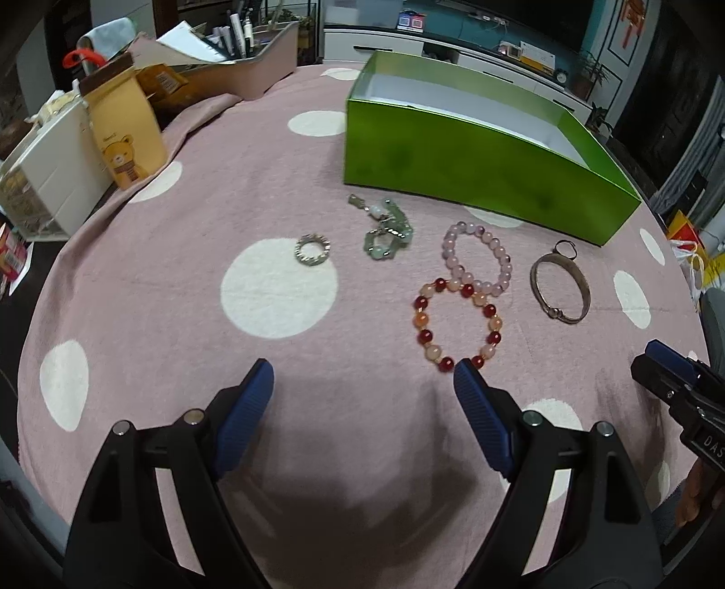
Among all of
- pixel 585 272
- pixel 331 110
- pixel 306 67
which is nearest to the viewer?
pixel 585 272

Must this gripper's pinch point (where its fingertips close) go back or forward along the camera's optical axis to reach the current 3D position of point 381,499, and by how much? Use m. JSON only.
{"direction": "back", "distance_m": 0.026}

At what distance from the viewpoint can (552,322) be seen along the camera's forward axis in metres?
0.162

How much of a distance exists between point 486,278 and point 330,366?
4.58 inches

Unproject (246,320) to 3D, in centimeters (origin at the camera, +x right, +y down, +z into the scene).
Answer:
(-6.5, 1.9, 14.7)

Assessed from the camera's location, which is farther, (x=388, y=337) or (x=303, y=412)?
(x=388, y=337)

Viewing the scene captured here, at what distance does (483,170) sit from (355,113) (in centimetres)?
9.9

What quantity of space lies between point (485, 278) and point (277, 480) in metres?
0.173

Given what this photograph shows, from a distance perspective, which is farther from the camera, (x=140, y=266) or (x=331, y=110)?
(x=331, y=110)

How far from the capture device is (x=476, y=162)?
17.3cm

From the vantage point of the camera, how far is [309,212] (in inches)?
7.53

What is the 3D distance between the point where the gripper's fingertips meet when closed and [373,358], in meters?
0.014

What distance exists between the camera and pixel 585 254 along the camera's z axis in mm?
202

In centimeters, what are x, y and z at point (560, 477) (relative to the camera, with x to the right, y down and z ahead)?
(12.2, 11.7, 10.7)

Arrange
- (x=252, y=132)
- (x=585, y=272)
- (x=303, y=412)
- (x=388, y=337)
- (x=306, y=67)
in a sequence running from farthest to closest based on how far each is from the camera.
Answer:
(x=306, y=67) → (x=252, y=132) → (x=585, y=272) → (x=388, y=337) → (x=303, y=412)

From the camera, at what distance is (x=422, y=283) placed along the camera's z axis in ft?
0.554

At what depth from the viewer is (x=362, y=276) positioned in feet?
0.551

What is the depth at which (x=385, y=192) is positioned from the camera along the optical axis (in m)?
0.208

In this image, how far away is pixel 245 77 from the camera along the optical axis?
0.883ft

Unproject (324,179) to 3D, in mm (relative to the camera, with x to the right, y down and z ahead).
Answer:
(-31, -86, 212)

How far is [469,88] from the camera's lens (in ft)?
0.894

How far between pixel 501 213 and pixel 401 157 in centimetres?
9.9

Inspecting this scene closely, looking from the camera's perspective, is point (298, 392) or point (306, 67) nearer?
point (298, 392)

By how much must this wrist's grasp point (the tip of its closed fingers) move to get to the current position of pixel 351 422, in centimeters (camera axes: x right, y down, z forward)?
(-0.5, 3.2, -0.6)

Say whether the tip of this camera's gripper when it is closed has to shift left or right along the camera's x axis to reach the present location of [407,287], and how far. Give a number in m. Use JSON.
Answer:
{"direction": "right", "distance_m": 0.027}

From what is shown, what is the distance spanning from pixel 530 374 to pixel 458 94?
13.25 inches

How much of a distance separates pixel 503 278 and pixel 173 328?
8.45 inches
